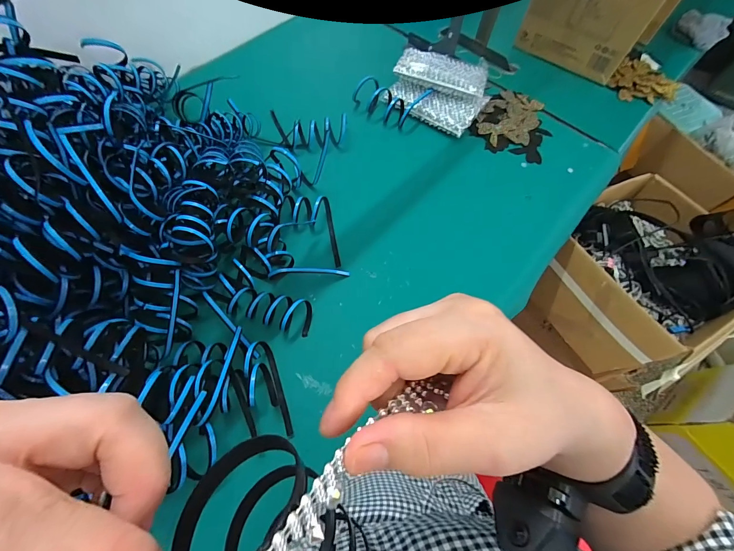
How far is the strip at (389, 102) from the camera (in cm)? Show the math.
Endpoints: (358, 83), (428, 96)
True span: about 16.6 cm
Span in the image = sqrt((428 - 358)^2 + (96 - 83)^2) = 71 px
Focal length: about 330 px
Depth = focal length * true span / span in the image = 330 * 16.6 / 71 = 77.2 cm
